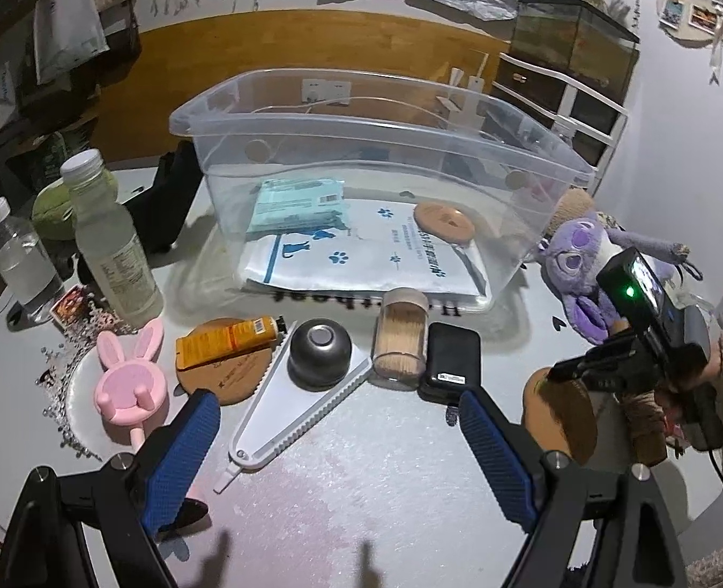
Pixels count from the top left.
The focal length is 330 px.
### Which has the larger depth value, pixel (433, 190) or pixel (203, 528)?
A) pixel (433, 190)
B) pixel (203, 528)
A)

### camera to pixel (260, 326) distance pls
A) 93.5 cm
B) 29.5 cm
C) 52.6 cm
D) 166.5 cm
B)

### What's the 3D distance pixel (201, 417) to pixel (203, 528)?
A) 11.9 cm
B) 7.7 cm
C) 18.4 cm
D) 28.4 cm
C)

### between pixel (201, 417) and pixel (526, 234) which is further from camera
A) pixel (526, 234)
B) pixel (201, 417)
A)

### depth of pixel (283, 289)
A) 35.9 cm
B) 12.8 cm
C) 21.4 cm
A)

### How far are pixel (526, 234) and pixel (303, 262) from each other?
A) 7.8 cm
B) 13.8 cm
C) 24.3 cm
C)

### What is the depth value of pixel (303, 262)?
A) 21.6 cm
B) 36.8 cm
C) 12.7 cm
B)

